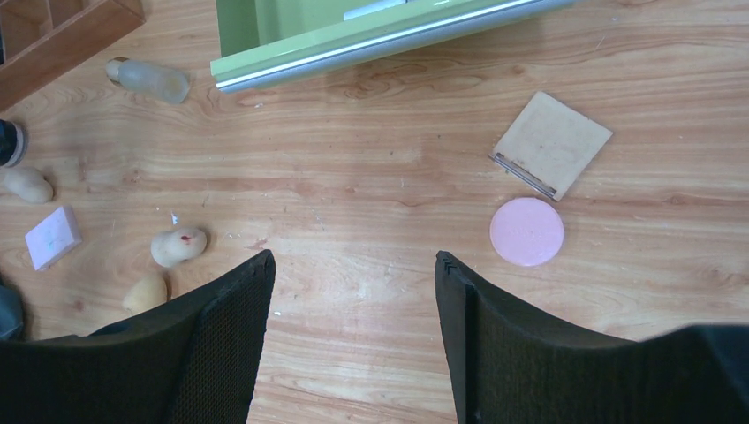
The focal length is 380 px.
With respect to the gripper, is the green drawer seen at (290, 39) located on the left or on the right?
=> left
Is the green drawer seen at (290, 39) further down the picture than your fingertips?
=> no
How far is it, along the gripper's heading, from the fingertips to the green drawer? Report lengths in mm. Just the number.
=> 158
